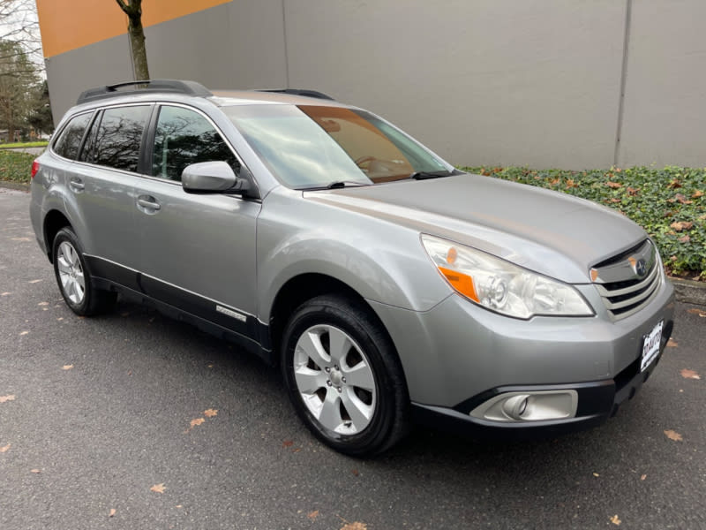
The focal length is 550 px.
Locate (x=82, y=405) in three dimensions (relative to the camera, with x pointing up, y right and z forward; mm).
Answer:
(-835, -1604, 3275)

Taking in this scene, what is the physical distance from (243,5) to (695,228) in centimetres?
1061

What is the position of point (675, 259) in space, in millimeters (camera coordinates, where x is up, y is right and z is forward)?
(51, 2890, 4949)

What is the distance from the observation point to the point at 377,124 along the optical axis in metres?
4.03

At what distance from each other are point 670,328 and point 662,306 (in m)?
0.27

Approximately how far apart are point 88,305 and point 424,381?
3.36m

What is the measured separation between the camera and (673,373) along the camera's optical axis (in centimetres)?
349

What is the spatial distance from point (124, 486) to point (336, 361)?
1.12 m

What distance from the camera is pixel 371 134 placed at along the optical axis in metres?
3.80

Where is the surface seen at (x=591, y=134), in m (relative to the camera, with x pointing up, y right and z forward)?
(1.86, 3.42, 7.90)

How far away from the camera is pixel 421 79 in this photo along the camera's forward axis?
962 centimetres

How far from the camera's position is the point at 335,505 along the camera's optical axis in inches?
94.2

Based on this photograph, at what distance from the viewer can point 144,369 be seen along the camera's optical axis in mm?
3740

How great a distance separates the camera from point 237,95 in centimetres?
356

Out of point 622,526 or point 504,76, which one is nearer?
point 622,526

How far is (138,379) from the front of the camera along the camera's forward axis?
360 cm

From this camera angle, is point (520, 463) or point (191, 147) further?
point (191, 147)

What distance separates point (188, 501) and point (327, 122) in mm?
2336

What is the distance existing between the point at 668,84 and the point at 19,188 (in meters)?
14.6

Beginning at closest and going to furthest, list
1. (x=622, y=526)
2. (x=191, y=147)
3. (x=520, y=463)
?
(x=622, y=526), (x=520, y=463), (x=191, y=147)

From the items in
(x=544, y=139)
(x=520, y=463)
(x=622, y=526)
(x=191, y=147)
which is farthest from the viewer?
(x=544, y=139)

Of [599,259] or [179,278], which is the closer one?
[599,259]

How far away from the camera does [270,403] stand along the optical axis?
3.29 meters
